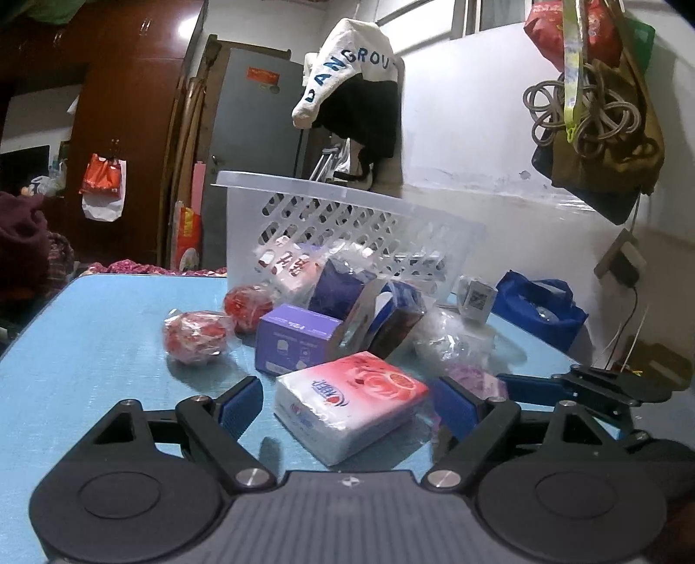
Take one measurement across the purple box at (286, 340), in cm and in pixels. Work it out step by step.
Real span ≈ 5.5 cm
Opposite edges: (256, 334), (337, 352)
Span in the image = √((337 - 256)² + (352 - 334)²) = 83 px
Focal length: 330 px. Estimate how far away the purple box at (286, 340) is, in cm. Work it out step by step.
Distance = focal length · real span / span in the image = 330 · 5.5 / 83 = 21.9 cm
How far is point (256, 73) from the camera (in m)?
2.133
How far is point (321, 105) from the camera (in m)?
1.127
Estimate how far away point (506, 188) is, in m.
0.856
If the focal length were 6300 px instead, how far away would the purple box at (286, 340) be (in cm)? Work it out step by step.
Distance = focal length · real span / span in the image = 6300 · 5.5 / 83 = 417.5 cm
